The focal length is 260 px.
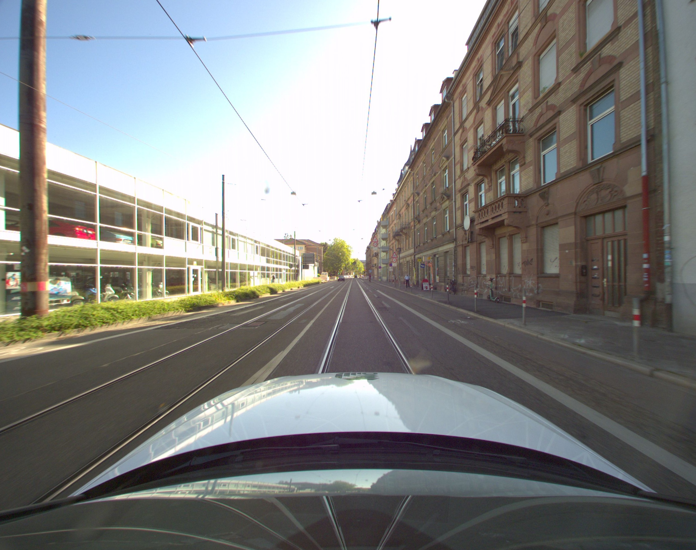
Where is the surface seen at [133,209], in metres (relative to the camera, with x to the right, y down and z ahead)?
(-14.16, -4.08, 16.85)

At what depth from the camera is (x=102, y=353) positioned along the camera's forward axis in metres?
5.31

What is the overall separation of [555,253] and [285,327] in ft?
34.4

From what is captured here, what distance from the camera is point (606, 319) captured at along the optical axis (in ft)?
24.9

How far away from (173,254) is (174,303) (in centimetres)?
808

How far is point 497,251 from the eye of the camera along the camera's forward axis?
1396 cm

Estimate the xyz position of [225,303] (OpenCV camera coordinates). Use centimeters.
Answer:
(-725, 170, 1490)

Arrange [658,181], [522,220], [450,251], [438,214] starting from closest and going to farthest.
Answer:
[658,181], [522,220], [450,251], [438,214]

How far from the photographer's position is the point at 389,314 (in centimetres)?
1000

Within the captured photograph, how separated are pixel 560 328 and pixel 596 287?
321cm

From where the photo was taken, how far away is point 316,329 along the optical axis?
7.32 metres

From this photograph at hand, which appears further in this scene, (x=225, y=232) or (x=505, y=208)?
(x=225, y=232)

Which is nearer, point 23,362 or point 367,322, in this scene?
point 23,362

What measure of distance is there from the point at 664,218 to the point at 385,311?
815 centimetres

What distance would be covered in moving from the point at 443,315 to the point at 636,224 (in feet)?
19.5

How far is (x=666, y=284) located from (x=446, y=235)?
603 inches

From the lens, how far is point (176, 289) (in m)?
23.0

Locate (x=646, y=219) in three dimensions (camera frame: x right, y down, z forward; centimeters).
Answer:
(761, -137, 676)

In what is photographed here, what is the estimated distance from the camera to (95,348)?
570 cm

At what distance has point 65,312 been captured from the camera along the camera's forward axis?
25.6 feet

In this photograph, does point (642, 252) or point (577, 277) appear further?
point (577, 277)

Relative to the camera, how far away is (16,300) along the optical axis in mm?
10539

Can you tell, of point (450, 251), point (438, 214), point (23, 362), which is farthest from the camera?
point (438, 214)
